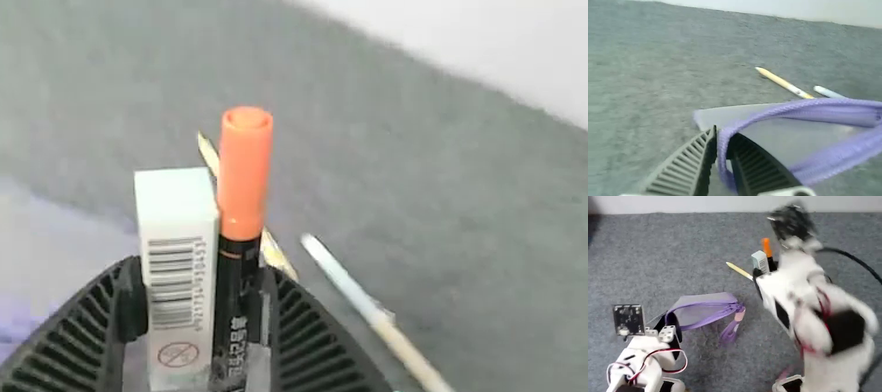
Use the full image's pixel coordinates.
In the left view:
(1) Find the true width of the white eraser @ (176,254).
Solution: around 1.7 cm
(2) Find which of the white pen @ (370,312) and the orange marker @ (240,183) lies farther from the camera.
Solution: the white pen
